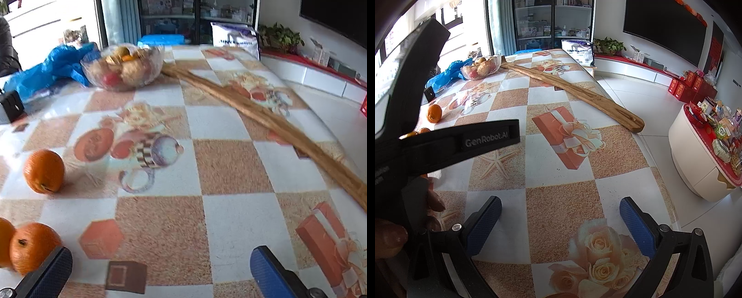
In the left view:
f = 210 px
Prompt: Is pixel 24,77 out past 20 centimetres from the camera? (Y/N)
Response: Y.

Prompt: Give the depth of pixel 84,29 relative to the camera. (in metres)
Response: Estimated at 1.008 metres.

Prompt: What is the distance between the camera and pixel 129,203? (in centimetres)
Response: Pixel 129,203 sits about 14.6 centimetres away.

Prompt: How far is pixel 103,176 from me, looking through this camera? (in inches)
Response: About 6.5 inches.

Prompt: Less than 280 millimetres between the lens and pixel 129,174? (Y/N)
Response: Y.

